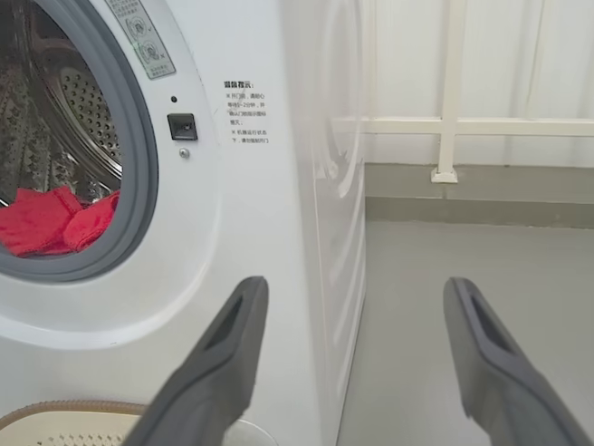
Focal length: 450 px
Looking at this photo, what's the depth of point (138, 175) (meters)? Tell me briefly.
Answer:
The camera is separated from point (138, 175) by 0.385 m.
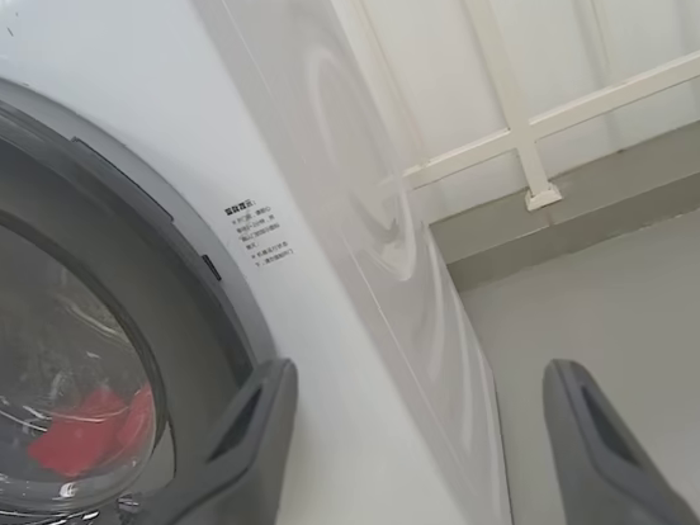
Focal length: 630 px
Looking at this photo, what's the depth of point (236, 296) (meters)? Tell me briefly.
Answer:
The camera is separated from point (236, 296) by 0.402 m.
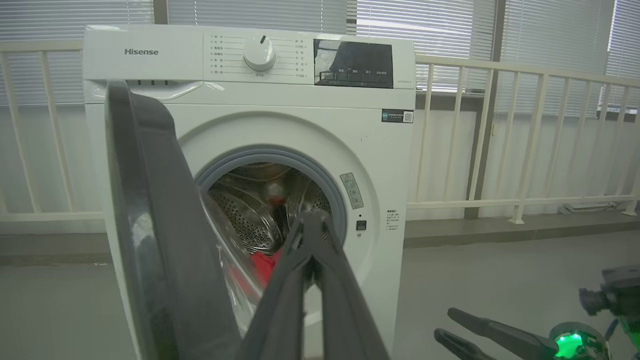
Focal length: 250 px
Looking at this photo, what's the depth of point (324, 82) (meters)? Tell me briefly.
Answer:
The camera is separated from point (324, 82) by 0.440 m.
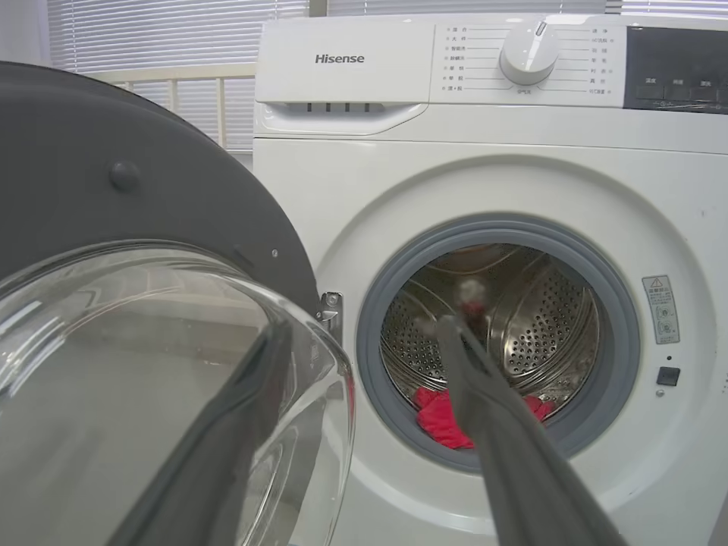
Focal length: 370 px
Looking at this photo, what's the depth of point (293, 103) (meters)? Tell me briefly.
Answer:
The camera is separated from point (293, 103) by 0.397 m.
